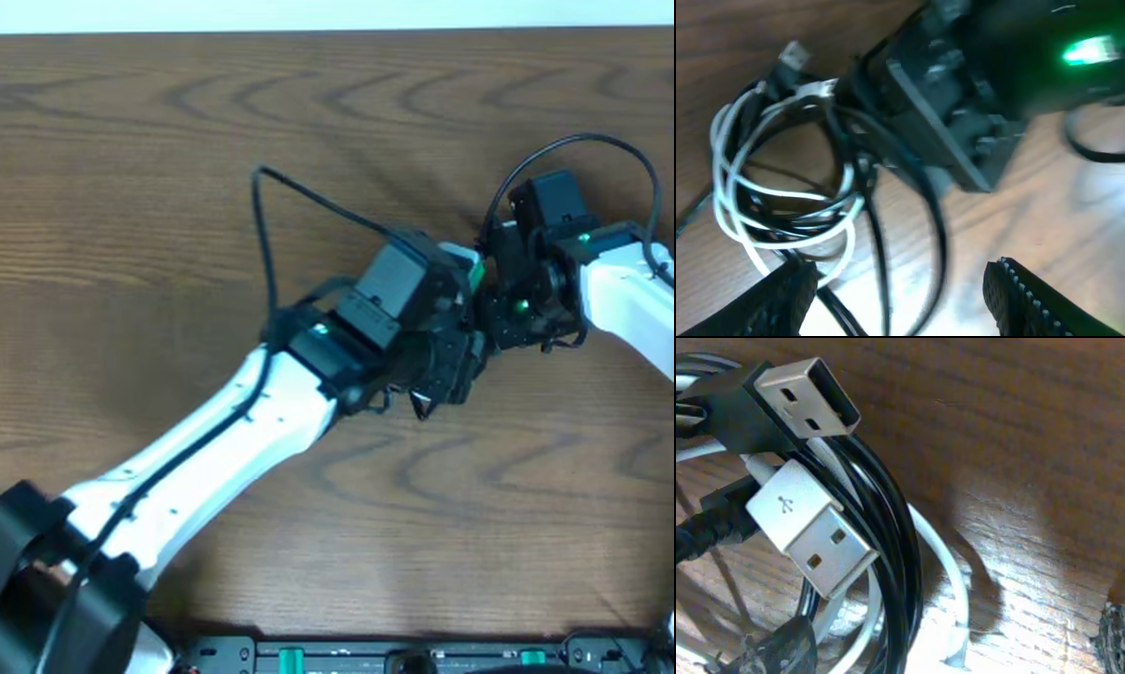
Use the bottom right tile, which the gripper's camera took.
Distance from the white USB plug seen at [813, 527] to point [886, 448] (metres)? Format: JSON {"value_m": 0.025}
What's the camera depth reading for point [1113, 566] (metres)? Format: JSON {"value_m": 0.087}
Give me the depth of point [886, 448]. [metres] Format: JSON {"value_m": 0.097}
distance camera the black USB plug seen at [803, 394]
[metres] Format: JSON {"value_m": 0.074}
please estimate depth for the white USB plug seen at [813, 527]
[metres] Format: JSON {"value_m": 0.086}
How much distance lies between the black USB plug seen at [803, 394] and point [1113, 566], point to point (metres)? Format: JSON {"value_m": 0.072}
When you look at this photo, can you tell me which of the two, point [1048, 436] or point [862, 598], is positioned farther away from the camera that took it? Format: JSON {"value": "point [862, 598]"}
How far is point [1002, 594] away from point [1021, 488] (metres)? Format: JSON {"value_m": 0.026}
